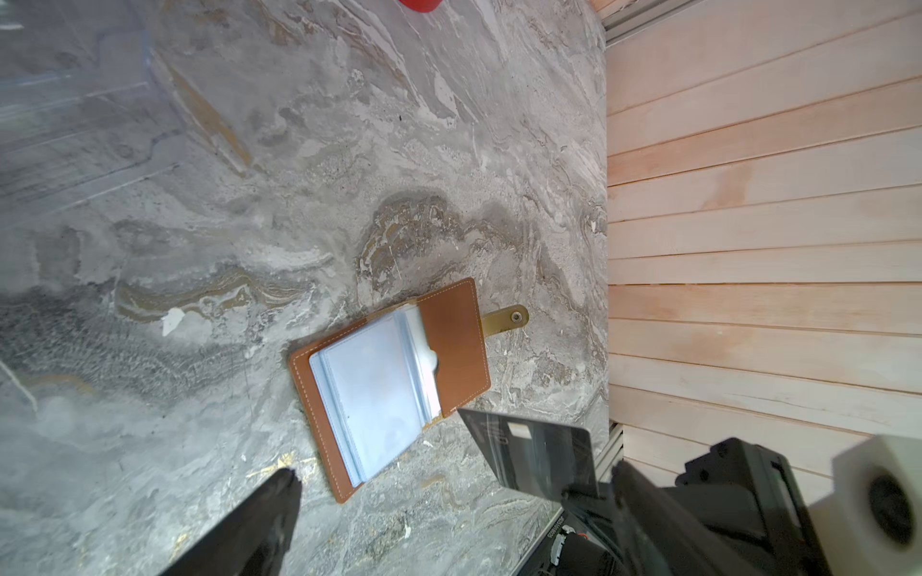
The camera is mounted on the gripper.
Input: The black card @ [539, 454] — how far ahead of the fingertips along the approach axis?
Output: ~3.8 cm
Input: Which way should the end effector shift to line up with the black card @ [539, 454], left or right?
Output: right
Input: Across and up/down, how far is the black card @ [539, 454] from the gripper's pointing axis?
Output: 4.1 cm to the right, 3.6 cm down
